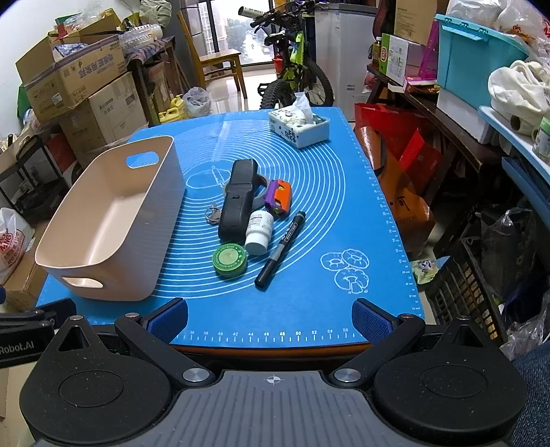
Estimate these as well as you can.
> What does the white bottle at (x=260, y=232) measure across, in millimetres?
36 mm
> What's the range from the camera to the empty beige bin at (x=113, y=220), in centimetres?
46.8 cm
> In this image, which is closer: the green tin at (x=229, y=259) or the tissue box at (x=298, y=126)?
the green tin
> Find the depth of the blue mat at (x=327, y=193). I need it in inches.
18.0 in
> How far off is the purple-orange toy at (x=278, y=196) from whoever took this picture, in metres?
0.425 m
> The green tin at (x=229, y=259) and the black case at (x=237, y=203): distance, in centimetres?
9.7 cm
